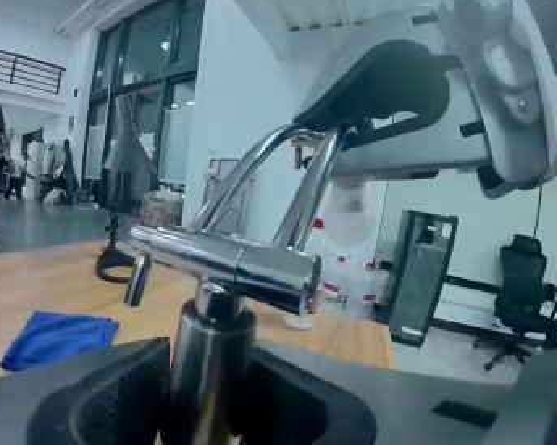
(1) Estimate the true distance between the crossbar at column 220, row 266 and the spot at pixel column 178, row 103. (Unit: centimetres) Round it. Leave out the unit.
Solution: 414
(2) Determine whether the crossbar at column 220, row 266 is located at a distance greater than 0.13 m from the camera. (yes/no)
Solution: no
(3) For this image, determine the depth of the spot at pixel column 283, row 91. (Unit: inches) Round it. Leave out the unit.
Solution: 105
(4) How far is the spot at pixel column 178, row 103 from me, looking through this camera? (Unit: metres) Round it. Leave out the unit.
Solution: 3.42
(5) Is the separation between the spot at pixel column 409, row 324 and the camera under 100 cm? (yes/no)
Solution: no
